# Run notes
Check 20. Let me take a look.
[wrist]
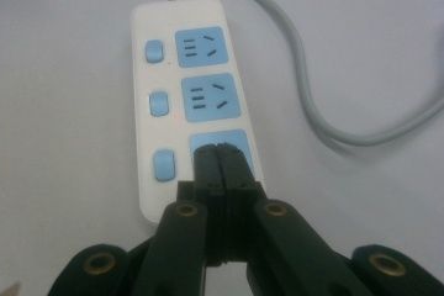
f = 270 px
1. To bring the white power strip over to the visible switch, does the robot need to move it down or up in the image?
down
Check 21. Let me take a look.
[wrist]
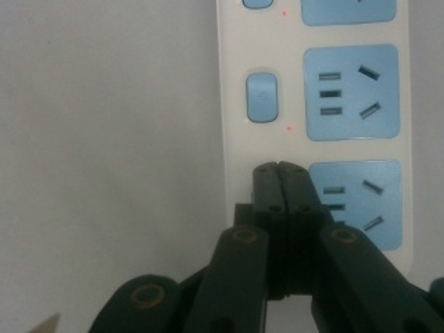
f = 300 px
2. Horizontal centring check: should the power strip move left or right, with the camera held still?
left
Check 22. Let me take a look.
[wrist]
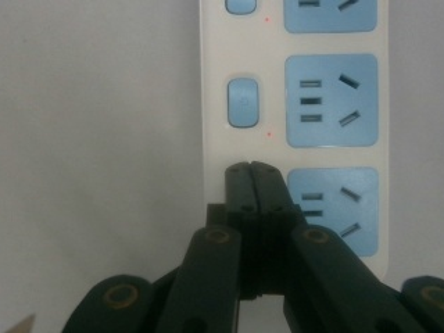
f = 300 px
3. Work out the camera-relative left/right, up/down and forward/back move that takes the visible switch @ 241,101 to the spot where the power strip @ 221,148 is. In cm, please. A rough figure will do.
left by 1 cm, down by 2 cm, forward by 0 cm
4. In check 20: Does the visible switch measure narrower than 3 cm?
yes
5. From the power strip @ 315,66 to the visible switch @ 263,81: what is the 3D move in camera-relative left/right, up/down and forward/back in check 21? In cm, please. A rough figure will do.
left by 2 cm, down by 1 cm, forward by 0 cm
